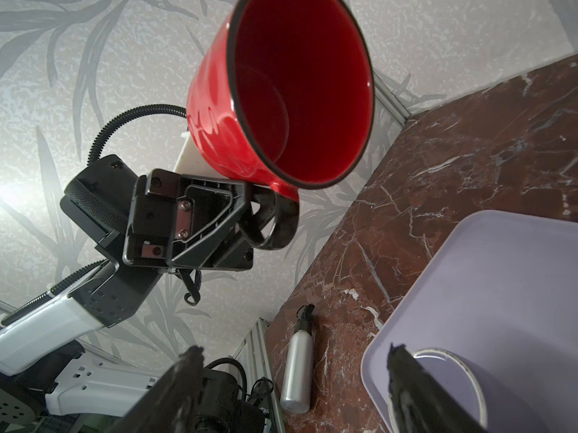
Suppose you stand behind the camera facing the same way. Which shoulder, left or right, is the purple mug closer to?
right
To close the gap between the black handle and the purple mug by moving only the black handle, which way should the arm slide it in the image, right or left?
right
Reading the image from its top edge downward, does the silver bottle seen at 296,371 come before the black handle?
no
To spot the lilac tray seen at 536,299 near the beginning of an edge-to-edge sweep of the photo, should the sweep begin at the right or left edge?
right
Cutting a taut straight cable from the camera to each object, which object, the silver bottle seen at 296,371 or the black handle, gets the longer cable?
the silver bottle
